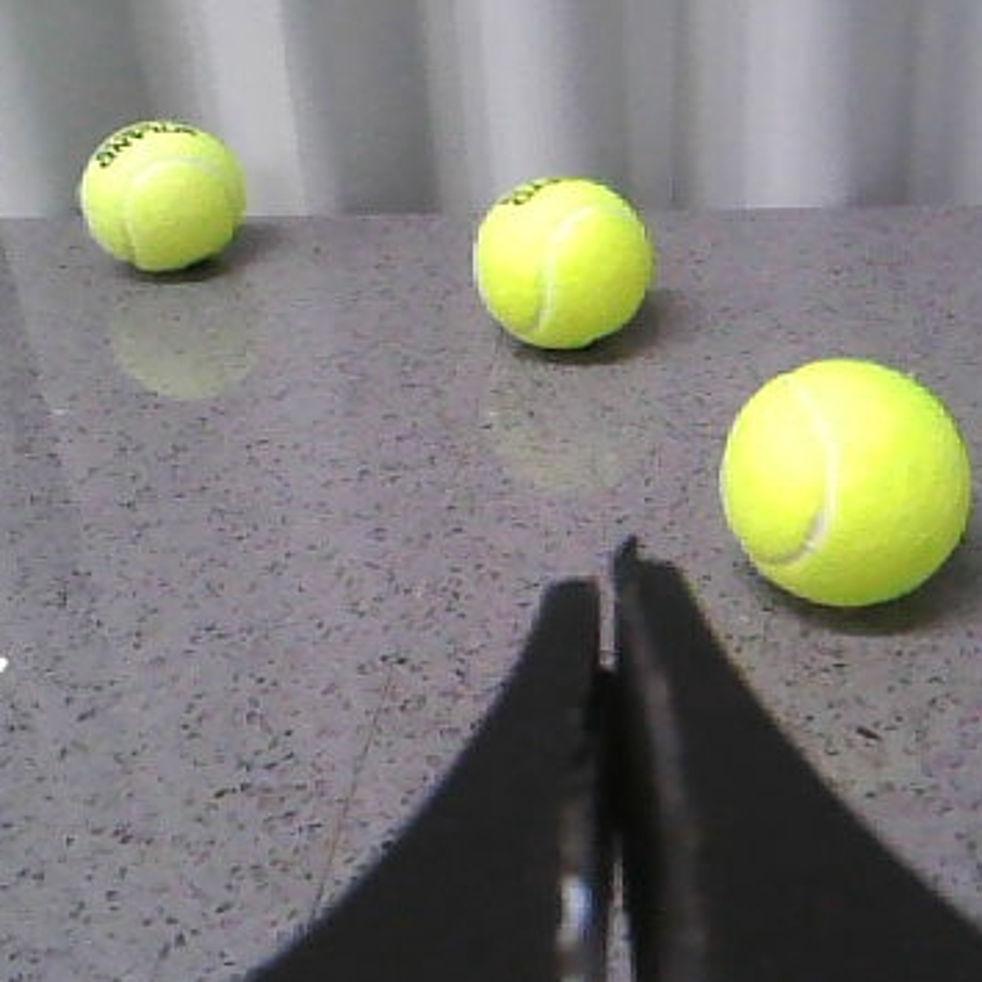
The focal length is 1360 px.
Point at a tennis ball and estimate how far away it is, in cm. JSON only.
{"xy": [847, 477], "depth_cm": 35.1}
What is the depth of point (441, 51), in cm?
67.8
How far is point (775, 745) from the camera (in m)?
0.085
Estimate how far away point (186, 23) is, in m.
0.668
